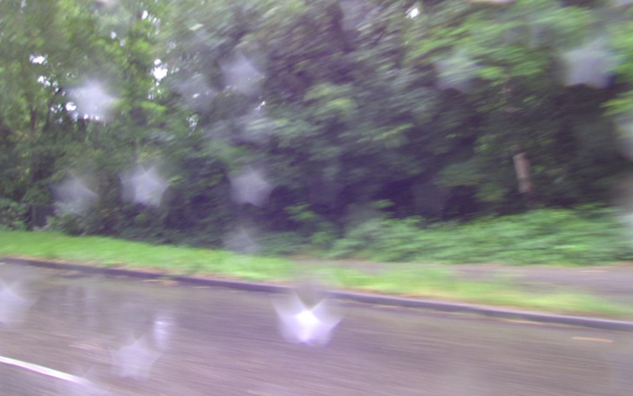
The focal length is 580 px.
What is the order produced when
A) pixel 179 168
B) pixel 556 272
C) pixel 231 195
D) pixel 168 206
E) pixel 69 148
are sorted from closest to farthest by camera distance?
pixel 556 272
pixel 179 168
pixel 231 195
pixel 168 206
pixel 69 148

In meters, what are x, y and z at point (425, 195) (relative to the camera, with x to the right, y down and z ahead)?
(2.79, -0.07, 15.58)

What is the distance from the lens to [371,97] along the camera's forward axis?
13583mm

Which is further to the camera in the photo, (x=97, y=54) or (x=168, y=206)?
(x=168, y=206)

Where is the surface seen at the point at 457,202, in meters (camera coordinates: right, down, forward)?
(3.61, 0.08, 15.65)

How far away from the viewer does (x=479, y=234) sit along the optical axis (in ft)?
38.6

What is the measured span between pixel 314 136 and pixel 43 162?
21297mm

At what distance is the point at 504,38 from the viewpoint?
12145 millimetres

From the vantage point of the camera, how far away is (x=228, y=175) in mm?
15580

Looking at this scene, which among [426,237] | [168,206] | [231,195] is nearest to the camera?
[426,237]

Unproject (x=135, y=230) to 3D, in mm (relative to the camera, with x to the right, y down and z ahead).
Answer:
(-6227, 1078, 19526)

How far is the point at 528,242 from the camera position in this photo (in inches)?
433

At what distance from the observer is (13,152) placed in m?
31.1

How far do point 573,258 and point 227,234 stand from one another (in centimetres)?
894

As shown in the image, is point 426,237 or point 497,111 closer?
point 426,237

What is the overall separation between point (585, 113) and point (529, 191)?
14.5 feet

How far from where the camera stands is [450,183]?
14.0 m

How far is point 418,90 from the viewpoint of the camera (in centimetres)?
1400

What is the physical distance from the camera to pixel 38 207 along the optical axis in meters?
26.7

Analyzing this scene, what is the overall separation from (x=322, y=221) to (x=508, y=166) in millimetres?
4553

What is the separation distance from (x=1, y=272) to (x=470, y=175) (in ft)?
33.6

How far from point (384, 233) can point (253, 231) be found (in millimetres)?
4390

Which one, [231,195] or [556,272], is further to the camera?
[231,195]
